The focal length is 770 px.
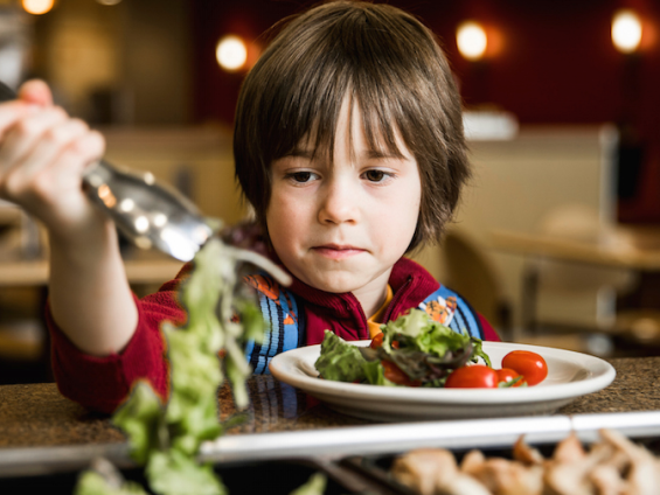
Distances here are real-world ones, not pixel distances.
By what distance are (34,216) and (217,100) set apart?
11040 mm

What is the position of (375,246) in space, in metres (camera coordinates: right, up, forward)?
(0.07, 0.00, 1.12)

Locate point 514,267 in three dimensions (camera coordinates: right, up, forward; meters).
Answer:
(1.42, -0.16, 5.87)

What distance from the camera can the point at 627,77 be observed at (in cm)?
992

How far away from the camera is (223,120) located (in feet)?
36.7

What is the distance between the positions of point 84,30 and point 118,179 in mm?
11561

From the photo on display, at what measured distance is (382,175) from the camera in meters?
1.13

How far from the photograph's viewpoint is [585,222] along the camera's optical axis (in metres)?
4.27

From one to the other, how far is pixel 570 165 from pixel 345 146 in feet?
16.9

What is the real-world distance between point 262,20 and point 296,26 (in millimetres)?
10171

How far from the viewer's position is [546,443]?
0.68 metres

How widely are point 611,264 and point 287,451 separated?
116 inches

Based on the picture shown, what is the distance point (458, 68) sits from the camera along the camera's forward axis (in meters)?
10.1

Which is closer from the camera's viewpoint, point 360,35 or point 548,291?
point 360,35

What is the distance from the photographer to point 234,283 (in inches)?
22.9

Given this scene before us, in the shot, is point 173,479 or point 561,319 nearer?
point 173,479

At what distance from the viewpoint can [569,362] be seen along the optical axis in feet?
3.02

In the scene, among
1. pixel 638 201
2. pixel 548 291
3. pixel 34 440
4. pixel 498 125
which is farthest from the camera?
pixel 638 201

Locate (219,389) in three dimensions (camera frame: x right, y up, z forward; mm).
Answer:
(-127, -162, 879)

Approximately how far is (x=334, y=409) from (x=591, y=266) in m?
4.06

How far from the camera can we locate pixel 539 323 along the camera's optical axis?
5.12 m

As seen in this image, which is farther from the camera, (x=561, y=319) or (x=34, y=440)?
(x=561, y=319)

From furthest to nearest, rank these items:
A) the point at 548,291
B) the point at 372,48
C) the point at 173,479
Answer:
the point at 548,291 → the point at 372,48 → the point at 173,479
